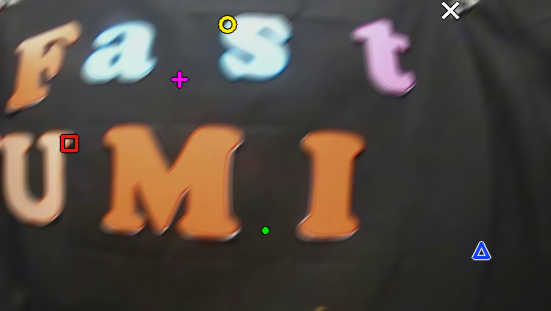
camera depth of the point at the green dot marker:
697 mm.
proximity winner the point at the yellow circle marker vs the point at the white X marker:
The point at the yellow circle marker.
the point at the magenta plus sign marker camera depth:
732 mm.
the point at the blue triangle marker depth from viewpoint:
736 mm.
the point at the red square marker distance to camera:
676 mm.
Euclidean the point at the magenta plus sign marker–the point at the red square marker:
352 mm.
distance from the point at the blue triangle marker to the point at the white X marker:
947 mm.
